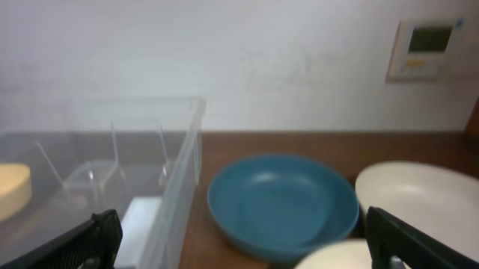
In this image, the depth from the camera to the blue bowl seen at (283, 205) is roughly 37.5 cm.
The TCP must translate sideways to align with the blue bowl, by 7.0 cm right.
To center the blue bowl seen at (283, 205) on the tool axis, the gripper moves 7.0 cm right and 18.6 cm down.
